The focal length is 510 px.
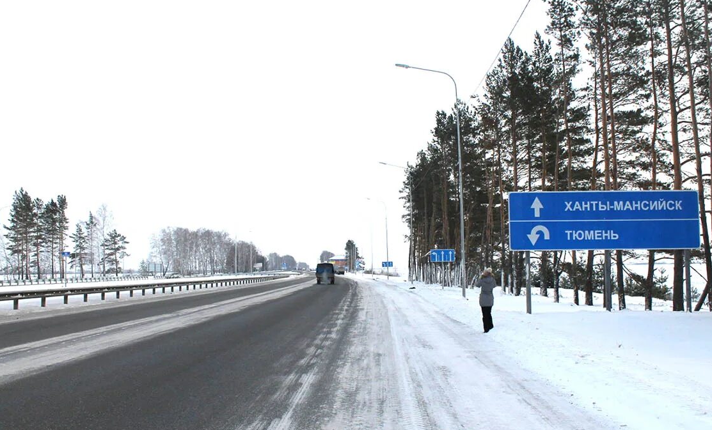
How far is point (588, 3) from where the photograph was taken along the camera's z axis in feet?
75.4

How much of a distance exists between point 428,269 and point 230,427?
65363 millimetres

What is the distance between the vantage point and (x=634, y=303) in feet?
112

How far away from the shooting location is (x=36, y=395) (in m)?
6.39

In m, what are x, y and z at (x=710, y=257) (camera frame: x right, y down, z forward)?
(13.67, 1.63, 19.30)

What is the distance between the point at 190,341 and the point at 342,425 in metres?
7.24

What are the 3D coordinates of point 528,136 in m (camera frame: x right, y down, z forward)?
(10.70, -4.87, 31.19)

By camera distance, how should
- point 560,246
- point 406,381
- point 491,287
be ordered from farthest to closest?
point 560,246 → point 491,287 → point 406,381

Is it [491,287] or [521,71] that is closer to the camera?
[491,287]

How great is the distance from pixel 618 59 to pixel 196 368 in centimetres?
2281

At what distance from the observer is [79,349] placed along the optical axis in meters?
10.3

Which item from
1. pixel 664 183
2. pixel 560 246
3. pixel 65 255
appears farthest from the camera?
pixel 65 255

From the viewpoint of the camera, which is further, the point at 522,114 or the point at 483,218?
the point at 483,218

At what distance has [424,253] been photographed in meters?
76.2

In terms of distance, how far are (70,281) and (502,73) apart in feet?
228

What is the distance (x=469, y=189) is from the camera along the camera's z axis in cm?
4680

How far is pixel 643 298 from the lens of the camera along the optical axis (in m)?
44.1

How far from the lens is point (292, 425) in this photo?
17.2ft

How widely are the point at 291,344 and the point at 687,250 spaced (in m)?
14.2

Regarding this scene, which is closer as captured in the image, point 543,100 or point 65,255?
point 543,100

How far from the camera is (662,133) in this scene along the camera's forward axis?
2199 cm

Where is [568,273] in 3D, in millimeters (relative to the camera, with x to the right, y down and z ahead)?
(14164, 3881, 33484)

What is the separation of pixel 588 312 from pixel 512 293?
62.0 ft
